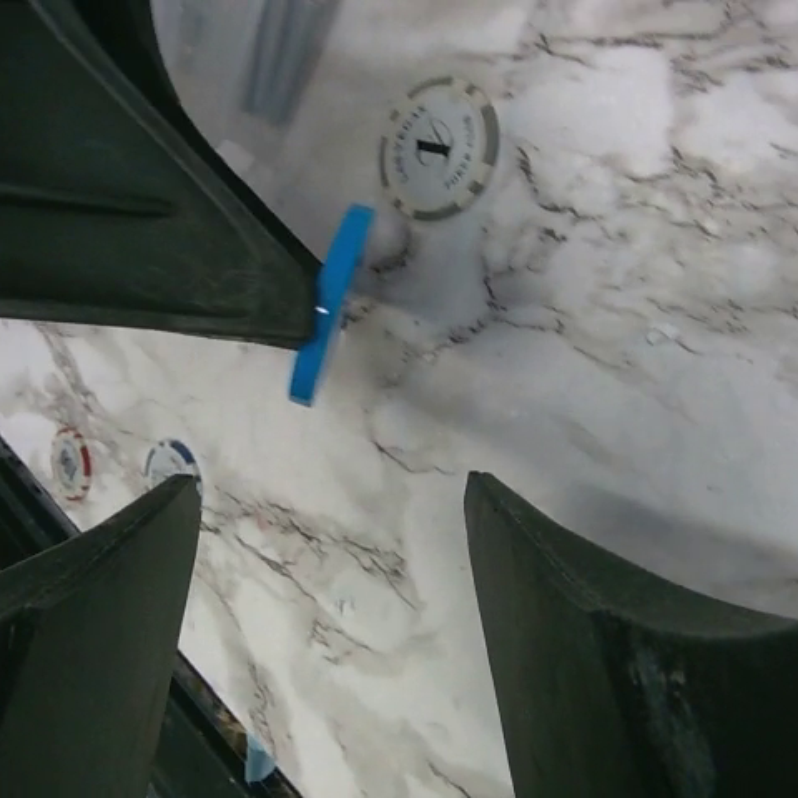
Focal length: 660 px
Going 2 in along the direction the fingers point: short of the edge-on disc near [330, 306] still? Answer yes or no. No
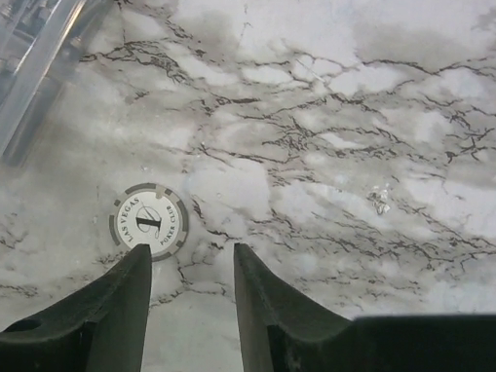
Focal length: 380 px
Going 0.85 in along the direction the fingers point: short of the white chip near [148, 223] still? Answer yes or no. Yes
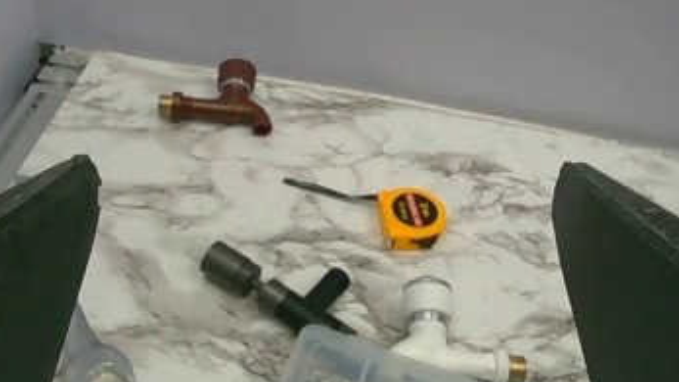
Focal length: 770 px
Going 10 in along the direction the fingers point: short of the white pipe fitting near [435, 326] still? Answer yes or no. No
